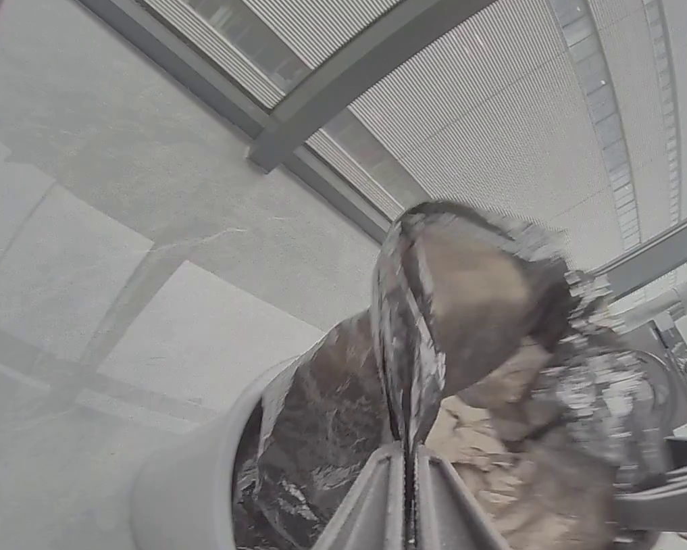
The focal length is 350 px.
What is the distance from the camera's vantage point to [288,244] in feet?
2.24

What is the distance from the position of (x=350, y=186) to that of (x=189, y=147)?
43.7 centimetres

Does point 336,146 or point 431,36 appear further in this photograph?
point 336,146

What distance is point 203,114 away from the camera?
0.66 meters

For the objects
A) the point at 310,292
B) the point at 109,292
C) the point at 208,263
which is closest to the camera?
the point at 109,292

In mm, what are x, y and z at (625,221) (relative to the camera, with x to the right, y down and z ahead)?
(1059, -203, 1044)

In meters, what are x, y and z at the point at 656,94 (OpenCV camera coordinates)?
(0.854, -0.513, 0.659)

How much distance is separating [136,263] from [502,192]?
3.048 feet

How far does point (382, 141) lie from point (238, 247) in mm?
452

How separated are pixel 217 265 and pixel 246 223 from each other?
0.12 meters

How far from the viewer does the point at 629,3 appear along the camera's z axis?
0.49 m

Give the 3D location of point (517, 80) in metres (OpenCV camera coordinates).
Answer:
(0.392, -0.461, 0.680)

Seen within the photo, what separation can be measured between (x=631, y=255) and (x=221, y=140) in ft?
5.04

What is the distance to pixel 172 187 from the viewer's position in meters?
0.52

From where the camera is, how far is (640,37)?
21.69 inches

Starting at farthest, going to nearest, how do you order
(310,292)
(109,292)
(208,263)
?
(310,292) > (208,263) > (109,292)

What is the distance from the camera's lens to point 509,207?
987mm

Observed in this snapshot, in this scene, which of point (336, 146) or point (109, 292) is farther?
point (336, 146)

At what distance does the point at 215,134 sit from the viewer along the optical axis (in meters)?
0.66

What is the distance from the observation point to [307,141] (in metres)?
0.82

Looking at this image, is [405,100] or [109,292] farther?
[405,100]

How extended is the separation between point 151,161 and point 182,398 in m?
0.36

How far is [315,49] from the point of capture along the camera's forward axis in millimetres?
653
